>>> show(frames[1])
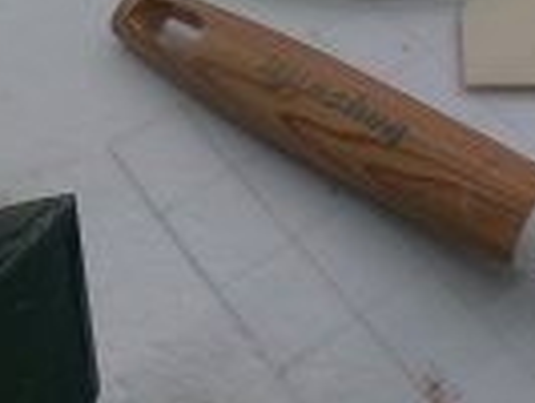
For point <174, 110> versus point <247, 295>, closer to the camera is point <247, 295>.
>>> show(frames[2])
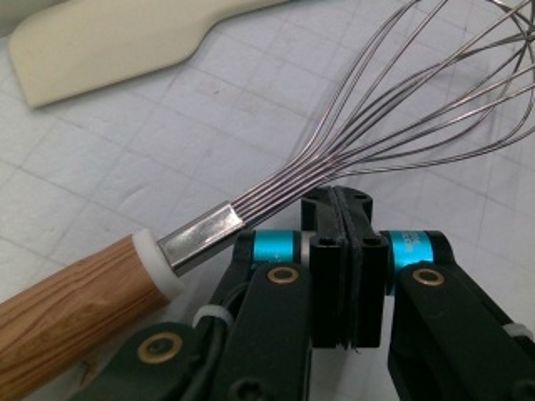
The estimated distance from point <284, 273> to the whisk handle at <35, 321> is 6 cm.
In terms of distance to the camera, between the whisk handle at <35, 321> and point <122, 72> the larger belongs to point <122, 72>.
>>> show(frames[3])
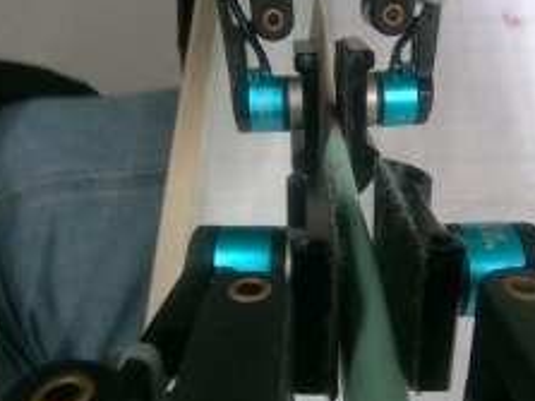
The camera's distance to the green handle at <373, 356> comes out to 8 cm.
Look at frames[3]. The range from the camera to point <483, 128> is 22 cm.
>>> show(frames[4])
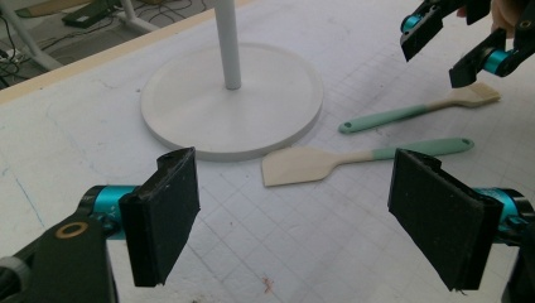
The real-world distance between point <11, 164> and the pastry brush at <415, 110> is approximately 41 cm.
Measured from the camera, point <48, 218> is 22 cm away.
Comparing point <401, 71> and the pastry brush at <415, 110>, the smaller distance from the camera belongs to the pastry brush at <415, 110>.
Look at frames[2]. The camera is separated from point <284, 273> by 7 cm.
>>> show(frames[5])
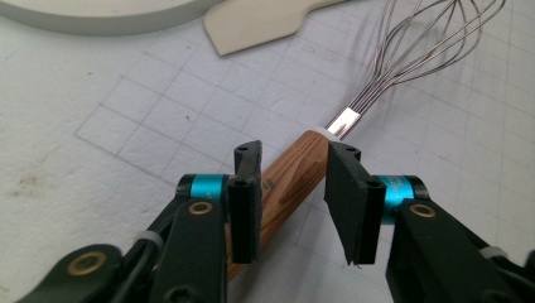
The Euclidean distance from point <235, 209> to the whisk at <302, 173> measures 4 cm.
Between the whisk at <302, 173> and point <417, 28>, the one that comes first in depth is the whisk at <302, 173>.
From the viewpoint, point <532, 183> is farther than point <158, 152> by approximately 2 cm.
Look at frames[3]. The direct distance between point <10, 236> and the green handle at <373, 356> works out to 28 cm.
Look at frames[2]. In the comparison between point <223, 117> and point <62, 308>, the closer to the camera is point <62, 308>.
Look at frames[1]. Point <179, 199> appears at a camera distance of 20 cm.
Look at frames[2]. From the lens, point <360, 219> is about 8 cm away.
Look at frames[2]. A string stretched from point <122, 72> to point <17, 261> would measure 7 cm.
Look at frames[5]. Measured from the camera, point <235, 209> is 7 cm away.
